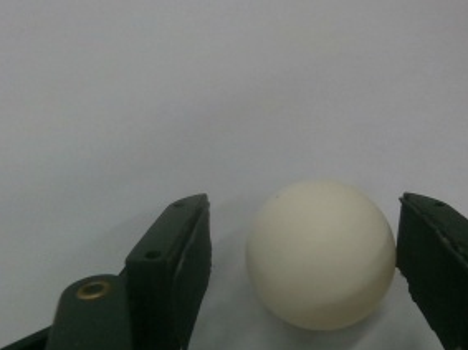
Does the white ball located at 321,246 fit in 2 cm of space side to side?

No

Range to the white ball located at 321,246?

8.3 cm

